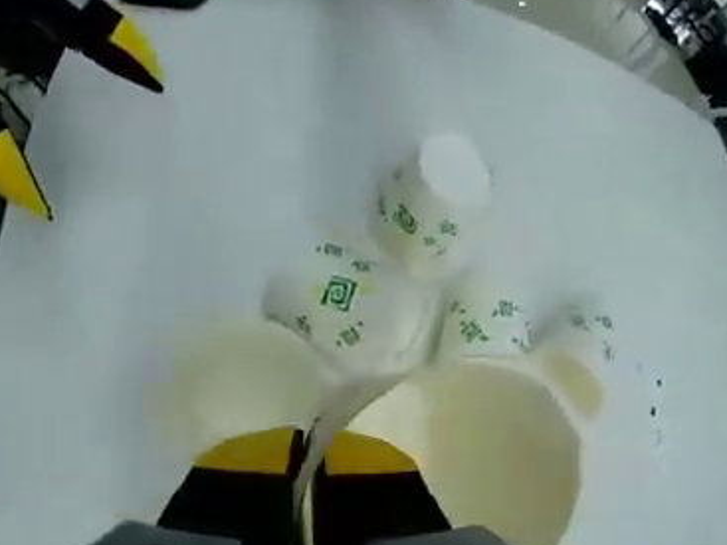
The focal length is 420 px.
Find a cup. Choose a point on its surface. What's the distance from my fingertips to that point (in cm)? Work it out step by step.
Where the fingertips would meet: at (337, 395), depth: about 12.8 cm
Cup: at (337, 300), depth: about 22.0 cm
Ahead = object depth - fingertip depth = 22.0 - 12.8 = 9.2 cm
Right of the fingertips: about 0.7 cm
Down from the fingertips: about -1.6 cm
Distance = sqrt(ahead^2 + right^2 + down^2) = sqrt(9.2^2 + 0.7^2 + (-1.6)^2) = 9.4 cm
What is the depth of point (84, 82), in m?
0.306
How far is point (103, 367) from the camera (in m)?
0.232
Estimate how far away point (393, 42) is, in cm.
39.0
